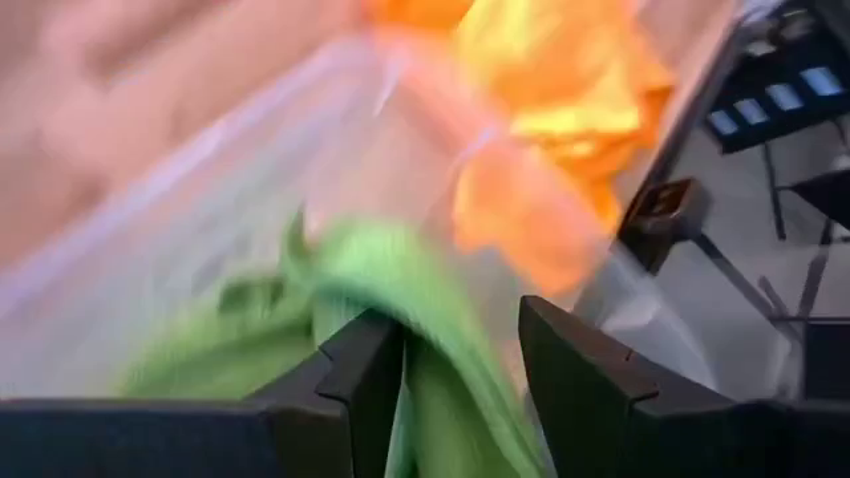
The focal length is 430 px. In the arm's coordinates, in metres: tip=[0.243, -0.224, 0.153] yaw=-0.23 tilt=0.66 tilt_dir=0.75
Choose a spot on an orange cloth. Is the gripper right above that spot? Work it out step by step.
Orange cloth: at (553, 53)
Going straight down, the gripper lands at: (334, 322)
Gap right in the picture: about 0.134 m
Gap up in the picture: about 0.185 m
Picture right, in the arm's axes = (cos(yaw), sin(yaw)) = (cos(-0.23), sin(-0.23)) = (0.974, -0.228)
Picture up, in the arm's axes = (-sin(yaw), cos(yaw)) = (0.228, 0.974)
Move = gap right * picture right + gap up * picture up = 0.134 * (0.974, -0.228) + 0.185 * (0.228, 0.974) = (0.173, 0.150) m
Target = tip + move = (0.243, -0.224) + (0.173, 0.150) = (0.416, -0.074) m
Distance to move = sqrt(0.173^2 + 0.150^2) = 0.229 m
Lined up (within 0.02 m)? 0.229 >= 0.02, so no
